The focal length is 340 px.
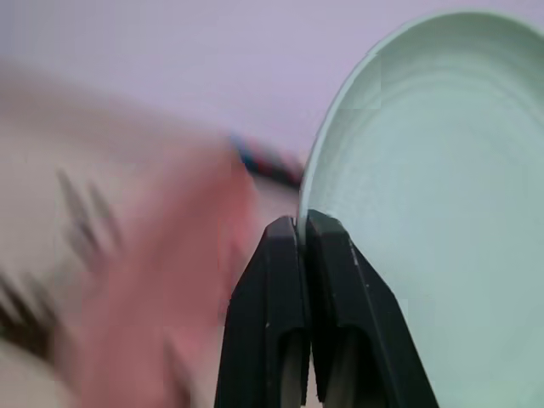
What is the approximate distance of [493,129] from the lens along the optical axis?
14.4cm

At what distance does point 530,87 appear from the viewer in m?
0.144

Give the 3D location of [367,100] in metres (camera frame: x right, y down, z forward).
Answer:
(0.036, -0.037, 0.121)

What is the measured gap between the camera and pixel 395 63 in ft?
0.391

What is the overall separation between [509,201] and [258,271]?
5.16 inches

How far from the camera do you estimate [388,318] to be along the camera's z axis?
6.4cm

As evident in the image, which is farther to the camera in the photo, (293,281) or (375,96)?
(375,96)

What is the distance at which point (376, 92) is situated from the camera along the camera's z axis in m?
0.122

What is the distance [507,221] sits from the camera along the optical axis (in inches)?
5.66

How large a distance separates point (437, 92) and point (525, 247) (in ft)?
0.263

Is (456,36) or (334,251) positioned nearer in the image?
(334,251)

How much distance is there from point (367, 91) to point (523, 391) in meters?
0.141

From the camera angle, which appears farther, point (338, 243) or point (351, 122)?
point (351, 122)

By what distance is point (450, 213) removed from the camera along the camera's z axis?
0.422ft

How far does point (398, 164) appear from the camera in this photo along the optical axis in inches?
4.99

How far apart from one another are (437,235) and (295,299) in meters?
0.084

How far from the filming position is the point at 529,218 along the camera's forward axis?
0.482 ft

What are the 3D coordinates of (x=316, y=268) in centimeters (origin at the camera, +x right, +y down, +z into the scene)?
(1.1, 1.4, 7.4)

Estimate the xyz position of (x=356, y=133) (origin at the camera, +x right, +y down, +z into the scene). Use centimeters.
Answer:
(3.2, -2.6, 12.1)

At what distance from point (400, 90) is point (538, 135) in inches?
2.93

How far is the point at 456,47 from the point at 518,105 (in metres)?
0.046
